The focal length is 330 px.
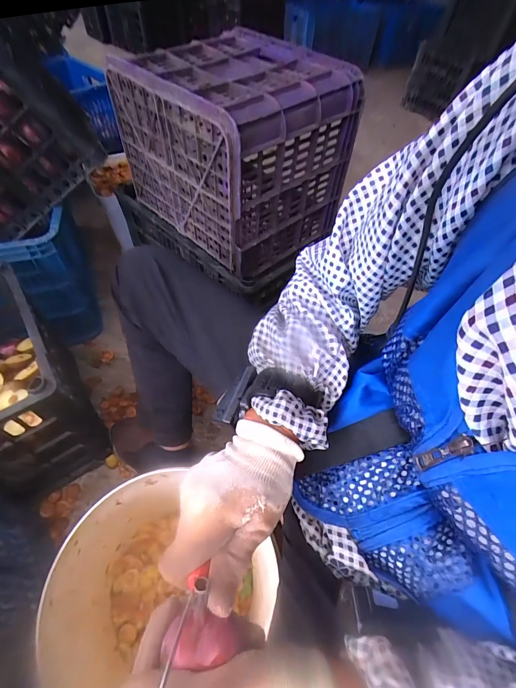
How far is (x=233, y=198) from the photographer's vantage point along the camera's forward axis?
0.531 meters

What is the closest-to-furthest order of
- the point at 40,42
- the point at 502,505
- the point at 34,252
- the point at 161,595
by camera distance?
the point at 502,505 → the point at 161,595 → the point at 34,252 → the point at 40,42

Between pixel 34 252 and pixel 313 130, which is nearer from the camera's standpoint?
pixel 313 130

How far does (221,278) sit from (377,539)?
20.56 inches

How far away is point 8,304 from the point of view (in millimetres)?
669

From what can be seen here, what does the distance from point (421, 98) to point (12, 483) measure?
8.735 ft

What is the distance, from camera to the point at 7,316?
68.6 cm

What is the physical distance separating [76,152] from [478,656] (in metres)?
0.889

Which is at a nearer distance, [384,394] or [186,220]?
[384,394]

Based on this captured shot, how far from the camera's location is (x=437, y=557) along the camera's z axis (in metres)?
0.247

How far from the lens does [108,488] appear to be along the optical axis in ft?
2.186

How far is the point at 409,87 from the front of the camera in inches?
79.72

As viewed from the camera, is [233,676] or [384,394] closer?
[233,676]

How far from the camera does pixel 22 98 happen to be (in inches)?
21.91

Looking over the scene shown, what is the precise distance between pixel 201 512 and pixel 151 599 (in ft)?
1.475

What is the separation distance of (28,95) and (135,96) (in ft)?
0.585

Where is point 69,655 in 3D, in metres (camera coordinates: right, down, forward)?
(-0.216, 0.357, 0.380)

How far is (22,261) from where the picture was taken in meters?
0.651

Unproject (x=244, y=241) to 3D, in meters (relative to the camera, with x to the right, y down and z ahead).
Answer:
(-0.026, -0.189, 0.615)

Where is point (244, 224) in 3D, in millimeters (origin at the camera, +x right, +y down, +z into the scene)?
(-23, -209, 584)

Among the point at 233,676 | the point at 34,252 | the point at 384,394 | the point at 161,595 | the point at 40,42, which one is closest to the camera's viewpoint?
the point at 233,676

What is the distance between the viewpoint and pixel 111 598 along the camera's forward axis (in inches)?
20.97

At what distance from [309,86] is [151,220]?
0.421 m
